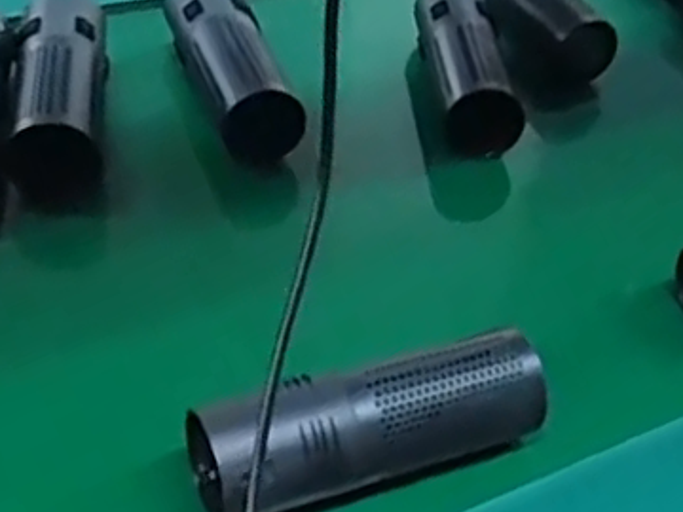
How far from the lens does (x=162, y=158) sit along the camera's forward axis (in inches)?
30.27

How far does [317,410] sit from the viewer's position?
1.571 feet

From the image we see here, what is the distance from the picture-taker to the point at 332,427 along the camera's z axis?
1.577 ft

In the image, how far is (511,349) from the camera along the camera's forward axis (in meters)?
0.525

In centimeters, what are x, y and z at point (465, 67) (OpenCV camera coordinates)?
(8.5, -12.9, 74.1)

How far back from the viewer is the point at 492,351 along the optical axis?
0.521 meters

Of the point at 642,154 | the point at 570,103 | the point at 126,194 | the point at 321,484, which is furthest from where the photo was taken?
the point at 642,154

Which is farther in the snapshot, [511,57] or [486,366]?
[511,57]

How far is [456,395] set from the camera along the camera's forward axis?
20.01 inches

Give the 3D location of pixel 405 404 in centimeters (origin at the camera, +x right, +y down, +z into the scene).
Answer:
(2.9, 6.8, 49.7)

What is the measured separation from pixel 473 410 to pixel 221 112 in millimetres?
282

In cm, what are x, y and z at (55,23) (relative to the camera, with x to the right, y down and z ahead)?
(-18.6, -15.2, 72.9)

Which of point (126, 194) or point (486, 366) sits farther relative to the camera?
point (126, 194)

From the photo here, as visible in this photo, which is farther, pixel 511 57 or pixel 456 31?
pixel 511 57

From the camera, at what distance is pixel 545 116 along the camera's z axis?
0.890 meters

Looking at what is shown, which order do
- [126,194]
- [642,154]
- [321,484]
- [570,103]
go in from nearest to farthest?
[321,484] < [126,194] < [570,103] < [642,154]

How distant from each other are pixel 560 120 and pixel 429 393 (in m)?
0.435

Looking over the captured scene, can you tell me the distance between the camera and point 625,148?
1092 millimetres

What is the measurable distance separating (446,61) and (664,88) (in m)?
0.346

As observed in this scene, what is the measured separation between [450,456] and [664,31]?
0.621m

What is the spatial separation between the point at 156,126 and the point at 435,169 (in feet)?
0.661

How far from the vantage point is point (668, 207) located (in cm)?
108.0
